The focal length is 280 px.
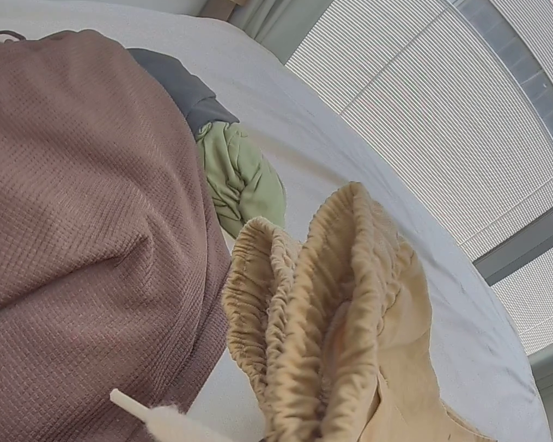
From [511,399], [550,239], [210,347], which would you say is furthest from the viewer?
[550,239]

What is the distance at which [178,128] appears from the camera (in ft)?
0.738

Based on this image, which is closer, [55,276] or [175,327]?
[55,276]

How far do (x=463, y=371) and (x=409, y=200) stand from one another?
0.610 meters

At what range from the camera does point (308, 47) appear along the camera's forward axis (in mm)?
1084

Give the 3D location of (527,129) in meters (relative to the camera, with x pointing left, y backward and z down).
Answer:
(-1.045, -0.955, -0.461)

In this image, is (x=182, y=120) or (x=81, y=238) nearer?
(x=81, y=238)

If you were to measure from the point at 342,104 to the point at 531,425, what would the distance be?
1.311 metres

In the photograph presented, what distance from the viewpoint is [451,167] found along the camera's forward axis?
1134mm

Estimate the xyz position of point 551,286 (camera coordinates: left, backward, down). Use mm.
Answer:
(-1455, -1076, 254)

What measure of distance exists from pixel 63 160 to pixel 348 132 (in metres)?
0.936

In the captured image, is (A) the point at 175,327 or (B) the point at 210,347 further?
(B) the point at 210,347

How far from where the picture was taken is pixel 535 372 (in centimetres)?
111.6

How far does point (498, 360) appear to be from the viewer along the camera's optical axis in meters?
0.548

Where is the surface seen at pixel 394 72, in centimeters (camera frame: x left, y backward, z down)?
(-44.3, -103.6, -60.5)

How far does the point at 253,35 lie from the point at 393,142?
2.299ft

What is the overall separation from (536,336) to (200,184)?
6.536 feet

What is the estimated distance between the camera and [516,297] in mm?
1159

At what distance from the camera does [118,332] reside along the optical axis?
0.115 metres

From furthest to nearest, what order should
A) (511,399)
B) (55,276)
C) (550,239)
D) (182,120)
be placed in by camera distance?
(550,239) > (511,399) > (182,120) > (55,276)

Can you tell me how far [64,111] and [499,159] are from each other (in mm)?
1436

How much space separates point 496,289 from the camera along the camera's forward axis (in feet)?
3.848

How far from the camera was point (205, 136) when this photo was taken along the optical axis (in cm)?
25.6
